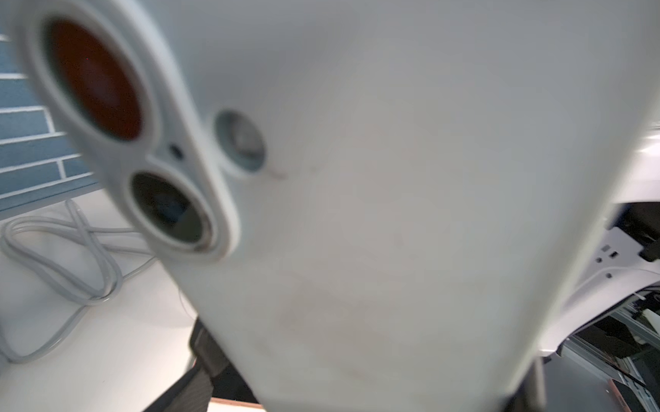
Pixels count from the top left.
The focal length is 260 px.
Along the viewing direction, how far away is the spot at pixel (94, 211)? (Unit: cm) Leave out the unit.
42.2

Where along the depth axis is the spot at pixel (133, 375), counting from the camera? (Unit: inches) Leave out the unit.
11.5

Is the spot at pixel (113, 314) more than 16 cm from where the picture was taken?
yes

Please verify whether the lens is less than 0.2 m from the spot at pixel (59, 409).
no

